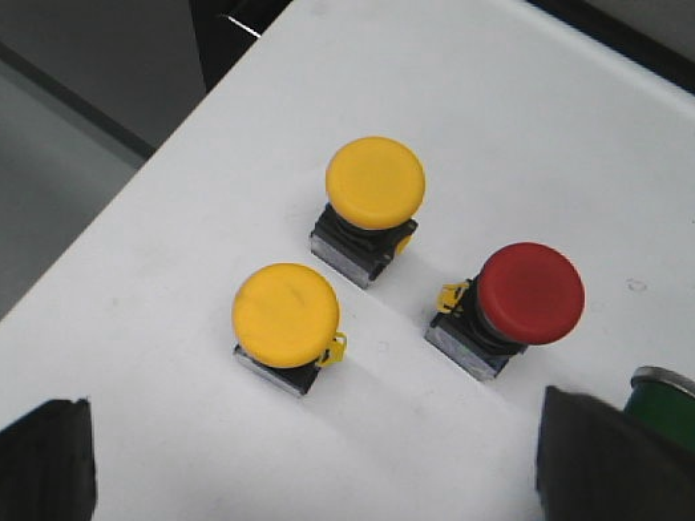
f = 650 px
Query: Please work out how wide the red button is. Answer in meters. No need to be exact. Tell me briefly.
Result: Maybe 0.04 meters.
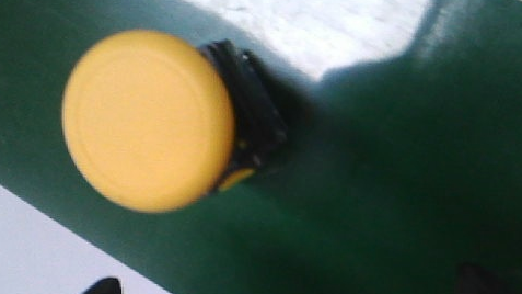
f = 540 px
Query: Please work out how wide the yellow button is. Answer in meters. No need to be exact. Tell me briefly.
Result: Maybe 0.04 meters.
